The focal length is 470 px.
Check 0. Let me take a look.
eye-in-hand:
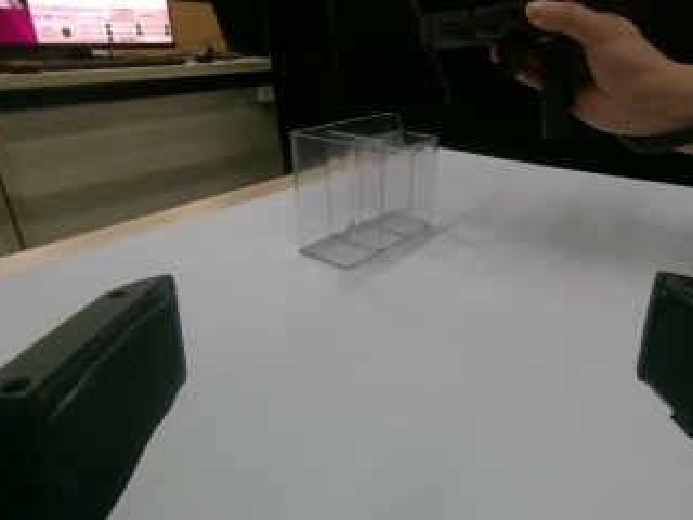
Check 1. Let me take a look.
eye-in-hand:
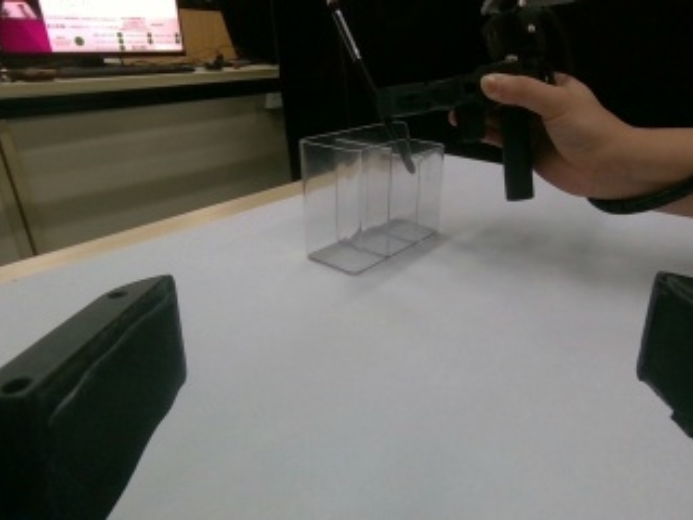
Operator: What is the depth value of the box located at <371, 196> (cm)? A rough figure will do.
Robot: approximately 37 centimetres
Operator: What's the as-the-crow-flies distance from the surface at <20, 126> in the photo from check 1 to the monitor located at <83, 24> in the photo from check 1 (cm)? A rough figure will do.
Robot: approximately 42 centimetres
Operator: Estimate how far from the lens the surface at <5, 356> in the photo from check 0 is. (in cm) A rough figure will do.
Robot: approximately 28 centimetres
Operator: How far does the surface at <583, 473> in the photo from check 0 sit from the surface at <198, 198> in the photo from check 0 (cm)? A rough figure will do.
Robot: approximately 177 centimetres
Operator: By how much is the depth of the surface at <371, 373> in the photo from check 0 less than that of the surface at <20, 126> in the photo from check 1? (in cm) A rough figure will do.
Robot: 102 centimetres
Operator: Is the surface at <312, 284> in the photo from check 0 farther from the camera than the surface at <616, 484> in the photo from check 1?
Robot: yes
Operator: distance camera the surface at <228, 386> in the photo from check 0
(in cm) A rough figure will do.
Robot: approximately 25 centimetres
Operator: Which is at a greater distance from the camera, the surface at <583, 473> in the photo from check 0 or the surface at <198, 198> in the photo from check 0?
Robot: the surface at <198, 198> in the photo from check 0
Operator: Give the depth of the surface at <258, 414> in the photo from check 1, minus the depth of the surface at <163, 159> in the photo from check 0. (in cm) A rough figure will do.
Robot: -141 centimetres
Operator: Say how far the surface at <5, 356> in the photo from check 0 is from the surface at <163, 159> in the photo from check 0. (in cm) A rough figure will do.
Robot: approximately 150 centimetres
